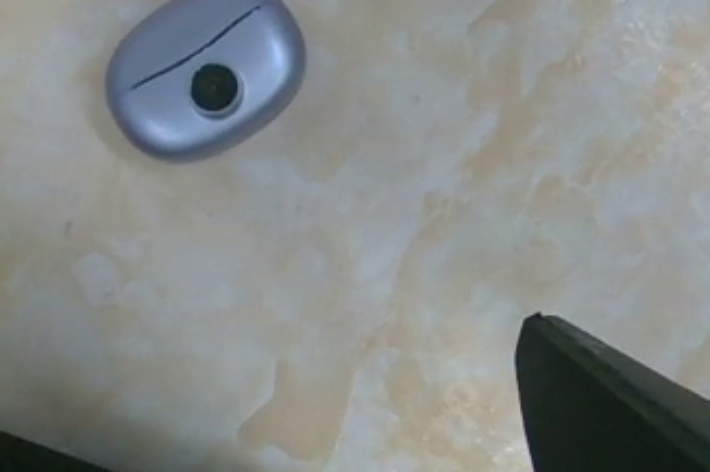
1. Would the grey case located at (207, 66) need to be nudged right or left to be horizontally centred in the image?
right
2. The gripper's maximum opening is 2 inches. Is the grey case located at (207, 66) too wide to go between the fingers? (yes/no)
yes
